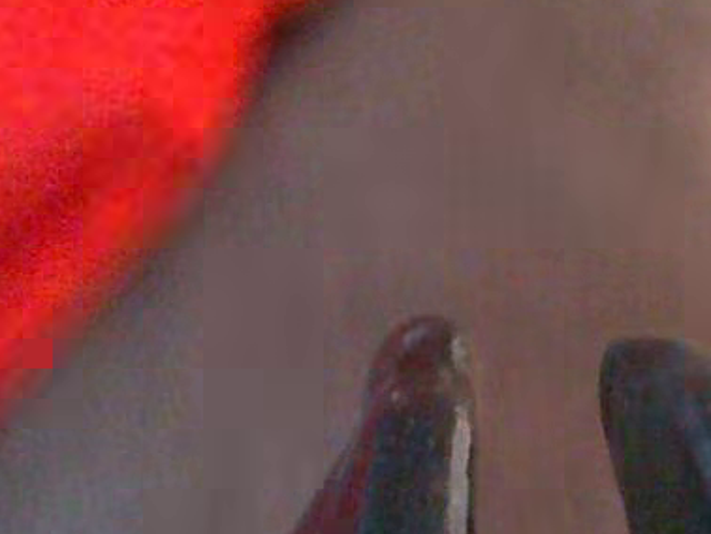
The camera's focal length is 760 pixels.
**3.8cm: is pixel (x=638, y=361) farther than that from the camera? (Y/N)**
Y.

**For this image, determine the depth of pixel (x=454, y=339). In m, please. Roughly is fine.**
0.09m.

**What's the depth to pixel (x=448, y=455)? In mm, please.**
Looks like 67mm.

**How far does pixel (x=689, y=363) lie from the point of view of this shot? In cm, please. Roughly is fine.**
It's roughly 7cm from the lens.

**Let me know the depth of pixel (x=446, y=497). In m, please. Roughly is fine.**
Roughly 0.06m.

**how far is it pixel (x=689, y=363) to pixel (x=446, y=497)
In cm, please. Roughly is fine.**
Close to 3cm.

